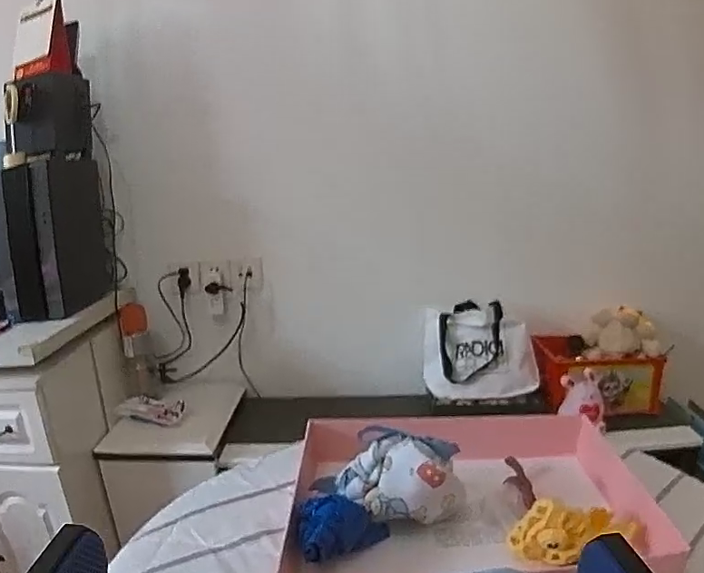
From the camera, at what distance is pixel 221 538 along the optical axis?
0.474 metres

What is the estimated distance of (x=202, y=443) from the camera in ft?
4.281

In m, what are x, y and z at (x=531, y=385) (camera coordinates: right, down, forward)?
(0.468, 0.248, 1.441)

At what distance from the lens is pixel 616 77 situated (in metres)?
1.448

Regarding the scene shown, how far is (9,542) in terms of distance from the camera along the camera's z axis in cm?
121.9

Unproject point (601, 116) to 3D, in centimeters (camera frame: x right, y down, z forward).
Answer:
(69.4, -49.5, 147.2)

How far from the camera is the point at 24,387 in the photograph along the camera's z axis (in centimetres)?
110.6

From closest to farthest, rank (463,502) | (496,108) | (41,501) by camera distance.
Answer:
(463,502) < (41,501) < (496,108)

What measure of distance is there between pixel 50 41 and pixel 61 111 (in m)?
0.199

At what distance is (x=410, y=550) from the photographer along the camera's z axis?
0.453 metres

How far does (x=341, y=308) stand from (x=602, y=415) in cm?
77.3

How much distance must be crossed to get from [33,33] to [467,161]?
122.6 cm

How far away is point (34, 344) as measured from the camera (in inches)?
44.06

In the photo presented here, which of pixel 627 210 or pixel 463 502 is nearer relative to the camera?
pixel 463 502

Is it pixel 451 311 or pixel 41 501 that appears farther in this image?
pixel 451 311

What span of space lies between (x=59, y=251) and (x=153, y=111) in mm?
495

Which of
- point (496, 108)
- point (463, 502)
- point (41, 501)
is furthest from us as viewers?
point (496, 108)

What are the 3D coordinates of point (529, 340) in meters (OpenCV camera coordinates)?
(0.464, 0.134, 1.462)

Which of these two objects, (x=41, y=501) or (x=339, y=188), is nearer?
(x=41, y=501)

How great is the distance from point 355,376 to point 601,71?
1140 millimetres

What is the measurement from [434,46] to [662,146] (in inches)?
27.77

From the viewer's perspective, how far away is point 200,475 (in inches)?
52.08

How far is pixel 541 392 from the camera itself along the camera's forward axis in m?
1.460
